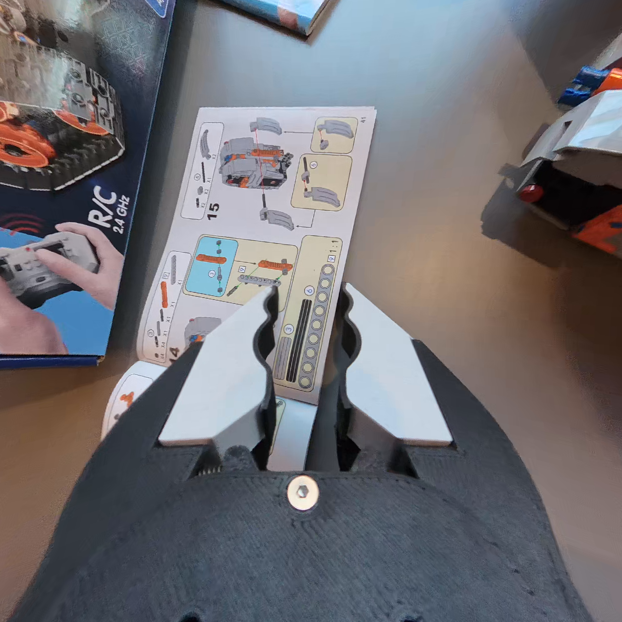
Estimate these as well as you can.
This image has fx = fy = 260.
Of pixel column 1, row 197 and pixel column 541, row 80, the more remote from the camera is pixel column 541, row 80.
Between pixel column 236, row 78 and pixel column 115, row 54, the one lying at greater depth is pixel column 236, row 78.
distance from pixel column 115, row 54 to pixel column 79, row 137 is roughly 5.6 cm
By my estimate, pixel column 549, row 48 is 14.6 cm from the camera.
From the viewpoint of this photo, pixel column 102, row 280 is 15.3 cm away.
A straight line from pixel column 102, row 280 to pixel column 236, row 78 would be 16.6 cm long.
The camera depth at pixel column 79, row 137 is 14.0 cm.
A straight line from pixel column 1, row 197 to pixel column 549, row 48 would be 29.2 cm long.
